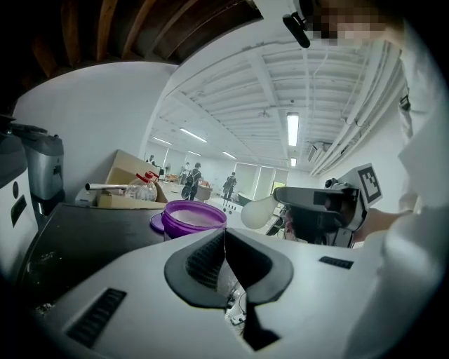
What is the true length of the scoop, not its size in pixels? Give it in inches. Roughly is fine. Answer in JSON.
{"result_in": 3}
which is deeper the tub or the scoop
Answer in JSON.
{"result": "tub"}
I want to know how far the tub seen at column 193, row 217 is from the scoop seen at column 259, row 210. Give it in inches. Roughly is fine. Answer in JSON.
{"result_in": 9}
